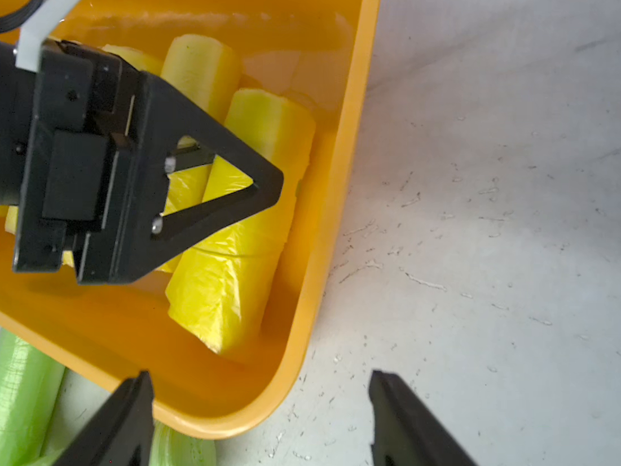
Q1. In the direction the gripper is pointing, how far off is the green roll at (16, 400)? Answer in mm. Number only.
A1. 105

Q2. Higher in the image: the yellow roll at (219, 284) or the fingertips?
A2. the yellow roll at (219, 284)

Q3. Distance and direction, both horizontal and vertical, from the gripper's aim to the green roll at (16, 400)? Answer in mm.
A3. 165 left, 153 down

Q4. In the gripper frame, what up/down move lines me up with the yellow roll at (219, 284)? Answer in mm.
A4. 45 down

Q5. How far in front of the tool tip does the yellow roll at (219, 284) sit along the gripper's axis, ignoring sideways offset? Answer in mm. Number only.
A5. 91

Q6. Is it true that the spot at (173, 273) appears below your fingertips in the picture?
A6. no

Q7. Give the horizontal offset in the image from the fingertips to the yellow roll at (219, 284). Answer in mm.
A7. 20 left

